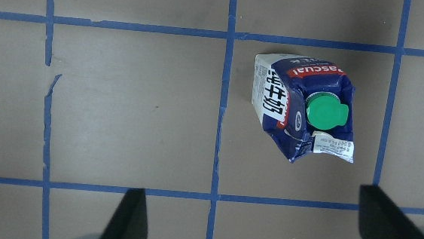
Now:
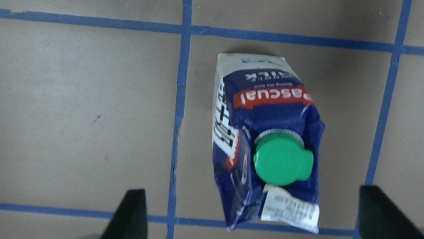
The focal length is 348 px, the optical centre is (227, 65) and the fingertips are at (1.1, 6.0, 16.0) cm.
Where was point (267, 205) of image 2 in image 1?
[316, 144]
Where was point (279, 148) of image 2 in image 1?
[324, 103]
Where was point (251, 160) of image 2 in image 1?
[305, 111]
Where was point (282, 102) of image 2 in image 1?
[324, 73]
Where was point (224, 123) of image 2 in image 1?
[274, 97]
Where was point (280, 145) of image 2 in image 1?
[325, 100]
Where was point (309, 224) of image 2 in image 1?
[347, 154]
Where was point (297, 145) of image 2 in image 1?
[336, 100]
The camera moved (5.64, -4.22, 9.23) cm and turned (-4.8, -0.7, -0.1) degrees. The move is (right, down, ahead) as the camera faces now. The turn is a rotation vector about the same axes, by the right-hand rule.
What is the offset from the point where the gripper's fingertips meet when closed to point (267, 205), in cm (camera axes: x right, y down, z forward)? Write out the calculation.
In image 1: (316, 144)
Lens distortion: small
With the camera's turn undone = (316, 144) rotated by (4.8, 0.7, 0.1) degrees = (319, 114)
Disparity in y = 114 - 205 = -91 px
Pixels from centre = 114 - 65 = 49 px
Depth = (focal length · move down - pixels from centre · move ahead) / disparity = (348 · (-4.22) - 49 · 9.23) / (-91) = (-1468.56 - 452.27) / (-91) = -1920.83 / (-91) = 21.1 cm
Right of the camera = (x - centre x) · depth / focal length = (267 - 227) · 21.1 / 348 = 2.4 cm
Down from the camera = (y - centre y) · depth / focal length = (205 - 65) · 21.1 / 348 = 8.5 cm
From the fingertips = (right, down, depth) - fingertips = (2.4, 8.5, 21.1) - (1.1, 6.0, 16.0) = (1.3, 2.5, 5.1) cm
Between the fingers? no
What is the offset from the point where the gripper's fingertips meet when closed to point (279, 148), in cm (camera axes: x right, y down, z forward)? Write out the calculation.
In image 1: (324, 103)
Lens distortion: small
With the camera's turn undone = (324, 103) rotated by (4.8, 0.7, 0.1) degrees = (328, 74)
Disparity in y = 74 - 148 = -74 px
Pixels from centre = 74 - 65 = 9 px
Depth = (focal length · move down - pixels from centre · move ahead) / disparity = (348 · (-4.22) - 9 · 9.23) / (-74) = (-1468.56 - 83.07) / (-74) = -1551.63 / (-74) = 21.0 cm
Right of the camera = (x - centre x) · depth / focal length = (279 - 227) · 21.0 / 348 = 3.1 cm
Down from the camera = (y - centre y) · depth / focal length = (148 - 65) · 21.0 / 348 = 5.0 cm
From the fingertips = (right, down, depth) - fingertips = (3.1, 5.0, 21.0) - (1.1, 6.0, 16.0) = (2.0, -1.0, 5.0) cm
Between the fingers? no
